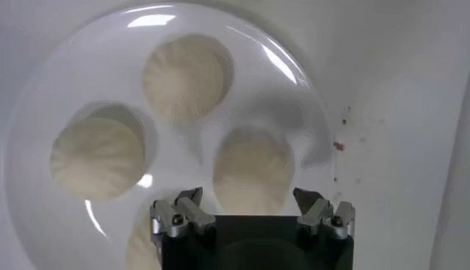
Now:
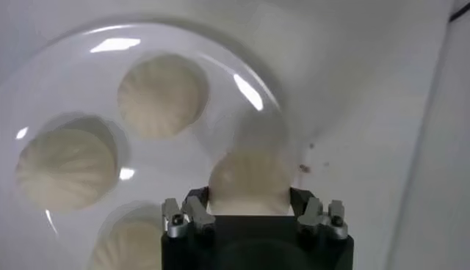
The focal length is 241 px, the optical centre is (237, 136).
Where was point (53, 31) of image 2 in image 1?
[75, 20]
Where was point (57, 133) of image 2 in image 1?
[86, 122]
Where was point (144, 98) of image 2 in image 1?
[169, 81]
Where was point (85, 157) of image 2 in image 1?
[115, 144]
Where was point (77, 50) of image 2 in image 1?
[100, 36]
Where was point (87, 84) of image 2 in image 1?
[112, 69]
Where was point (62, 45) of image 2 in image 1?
[84, 33]
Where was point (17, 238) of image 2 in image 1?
[57, 228]
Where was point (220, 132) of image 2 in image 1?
[249, 112]
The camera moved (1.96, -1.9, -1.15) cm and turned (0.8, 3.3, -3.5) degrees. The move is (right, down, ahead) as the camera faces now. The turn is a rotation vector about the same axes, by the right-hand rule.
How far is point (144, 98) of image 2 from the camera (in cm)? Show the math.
In image 1: (169, 81)
Lens distortion: small
Corrected for the turn = (169, 81) rotated by (-0.8, -3.3, 3.5) degrees = (157, 79)
Shift in y = 79 - 98 = -19 px
Pixels from centre = 79 - 136 = -57 px
Depth = (focal length * move down - pixels from centre * move ahead) / shift = (241 * (-1.9) - (-57) * (-1.15)) / (-19) = (-457.9 - 65.55) / (-19) = -523.45 / (-19) = 27.6 cm
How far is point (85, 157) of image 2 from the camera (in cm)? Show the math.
In image 1: (115, 144)
Lens distortion: small
Corrected for the turn = (115, 144) rotated by (-0.8, -3.3, 3.5) degrees = (97, 140)
Shift in y = 140 - 157 = -17 px
Pixels from centre = 140 - 136 = 4 px
Depth = (focal length * move down - pixels from centre * move ahead) / shift = (241 * (-1.9) - 4 * (-1.15)) / (-17) = (-457.9 - (-4.6)) / (-17) = -453.3 / (-17) = 26.7 cm
